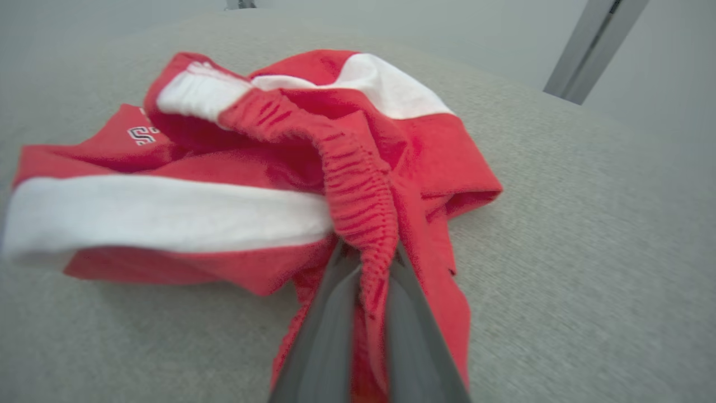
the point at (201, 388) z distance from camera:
11 centimetres
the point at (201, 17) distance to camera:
43 centimetres
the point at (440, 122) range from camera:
15 centimetres
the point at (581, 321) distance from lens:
12 centimetres
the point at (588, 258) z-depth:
14 centimetres
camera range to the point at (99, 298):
14 centimetres
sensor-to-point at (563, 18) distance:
46 centimetres
